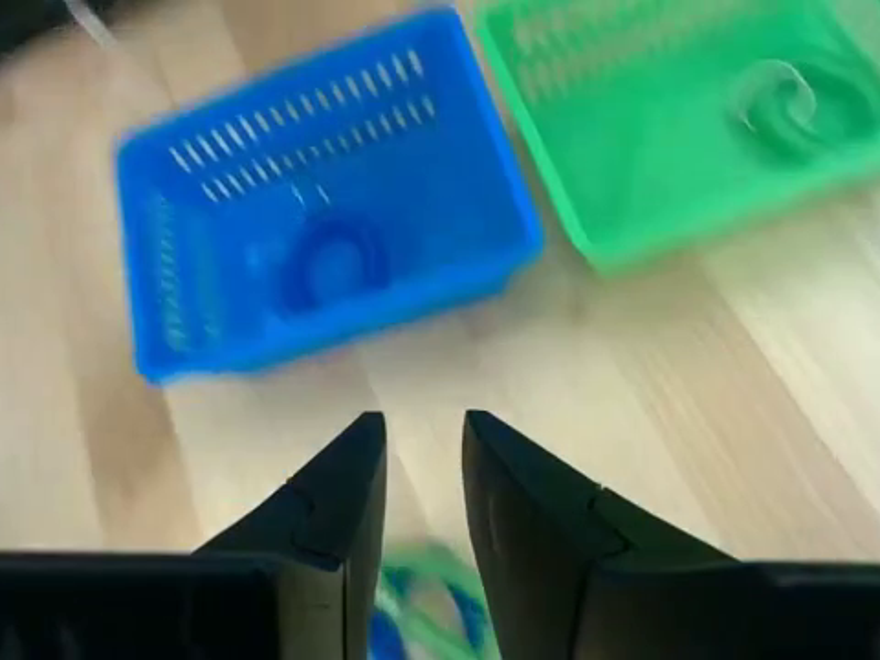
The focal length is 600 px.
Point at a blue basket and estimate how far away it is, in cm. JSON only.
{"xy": [327, 209], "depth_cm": 28.0}
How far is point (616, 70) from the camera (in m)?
0.257
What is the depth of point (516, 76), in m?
0.249
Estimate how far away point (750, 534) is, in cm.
20.3
